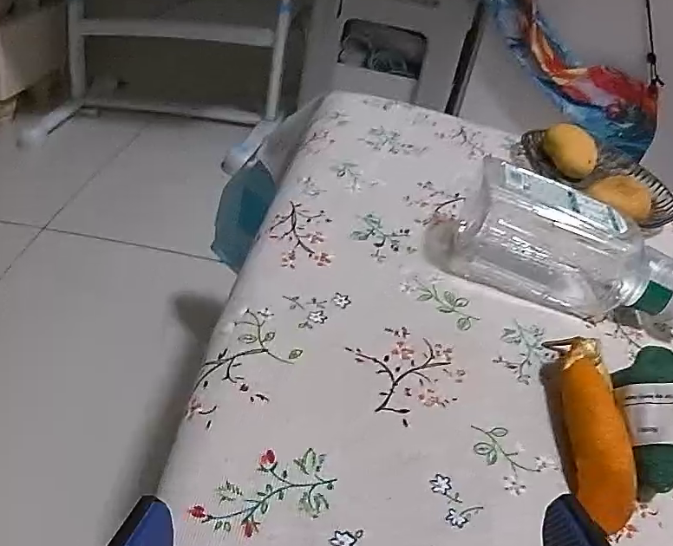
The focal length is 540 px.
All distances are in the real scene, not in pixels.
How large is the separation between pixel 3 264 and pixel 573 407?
0.968 m

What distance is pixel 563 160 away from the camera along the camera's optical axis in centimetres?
41.9

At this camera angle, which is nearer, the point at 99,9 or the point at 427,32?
the point at 427,32

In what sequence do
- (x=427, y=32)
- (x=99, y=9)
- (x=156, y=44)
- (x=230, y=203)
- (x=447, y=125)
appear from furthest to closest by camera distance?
(x=156, y=44), (x=99, y=9), (x=427, y=32), (x=230, y=203), (x=447, y=125)

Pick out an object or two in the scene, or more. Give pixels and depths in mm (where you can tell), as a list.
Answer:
- floral tablecloth [359,420]: 204 mm
- clear plastic bottle [549,239]
- green packet [671,416]: 197 mm
- orange wrapper [597,442]: 195 mm

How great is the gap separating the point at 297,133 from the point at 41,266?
63.6 cm

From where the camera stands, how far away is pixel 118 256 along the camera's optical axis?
91.4 centimetres

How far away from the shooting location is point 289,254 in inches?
10.89

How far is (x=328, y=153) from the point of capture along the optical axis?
0.368 meters

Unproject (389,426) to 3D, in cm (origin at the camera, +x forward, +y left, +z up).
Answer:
(20.5, -2.1, -6.1)

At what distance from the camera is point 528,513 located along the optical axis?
0.182 meters

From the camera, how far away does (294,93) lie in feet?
4.316

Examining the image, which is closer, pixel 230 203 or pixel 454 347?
pixel 454 347

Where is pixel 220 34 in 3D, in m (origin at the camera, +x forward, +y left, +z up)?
(1.235, 0.289, 0.610)

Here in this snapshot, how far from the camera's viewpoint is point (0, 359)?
0.696 m

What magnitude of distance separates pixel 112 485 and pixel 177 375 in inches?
7.70

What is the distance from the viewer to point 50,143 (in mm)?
1205

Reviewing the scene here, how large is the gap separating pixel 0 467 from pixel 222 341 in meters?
0.562
